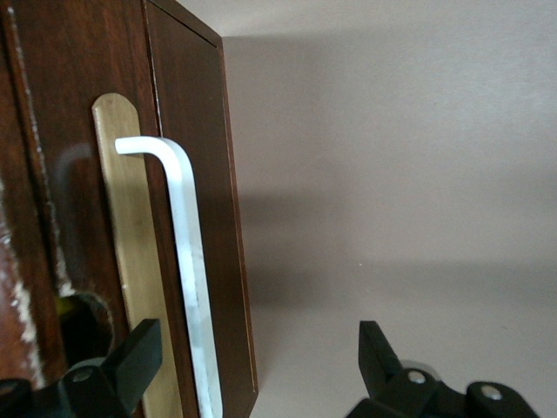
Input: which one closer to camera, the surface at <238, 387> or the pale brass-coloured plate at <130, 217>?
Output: The pale brass-coloured plate at <130, 217>.
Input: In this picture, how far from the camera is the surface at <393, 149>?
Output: Approximately 10.7 inches.
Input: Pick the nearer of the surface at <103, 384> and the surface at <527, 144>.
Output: The surface at <103, 384>.
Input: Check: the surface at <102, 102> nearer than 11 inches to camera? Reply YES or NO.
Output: YES.
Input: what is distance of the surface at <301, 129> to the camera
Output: Approximately 11.3 inches.
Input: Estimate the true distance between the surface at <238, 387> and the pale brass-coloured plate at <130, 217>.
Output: Approximately 8.0 inches.
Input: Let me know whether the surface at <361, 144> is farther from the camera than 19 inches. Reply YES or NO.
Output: NO.
